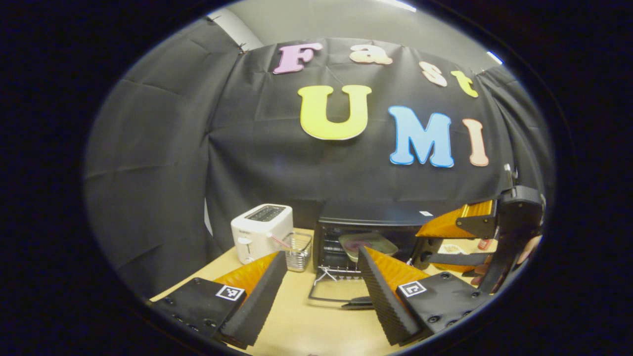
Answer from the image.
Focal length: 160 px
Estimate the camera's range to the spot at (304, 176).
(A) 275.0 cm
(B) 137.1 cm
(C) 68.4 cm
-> C
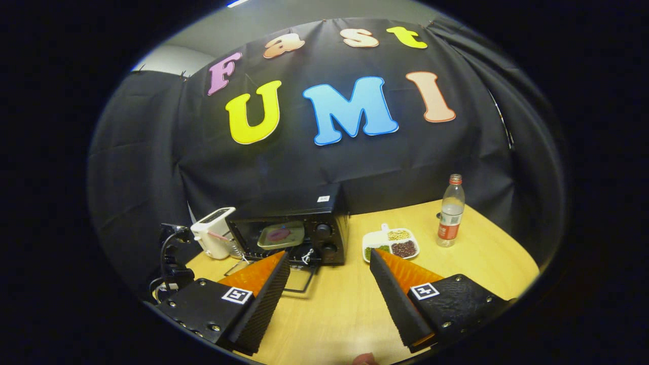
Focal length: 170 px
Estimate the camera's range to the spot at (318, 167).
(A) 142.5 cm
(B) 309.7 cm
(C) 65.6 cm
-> C
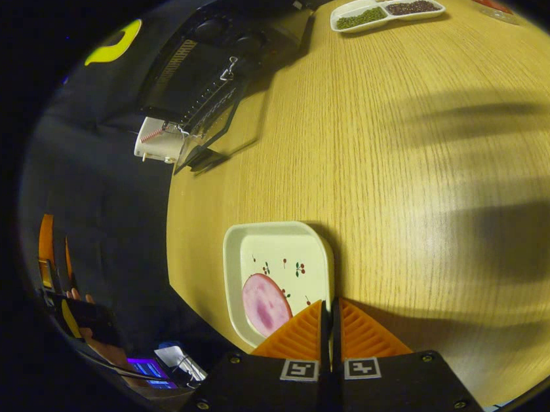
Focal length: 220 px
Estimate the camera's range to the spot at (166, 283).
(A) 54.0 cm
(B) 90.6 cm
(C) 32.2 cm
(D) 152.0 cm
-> B
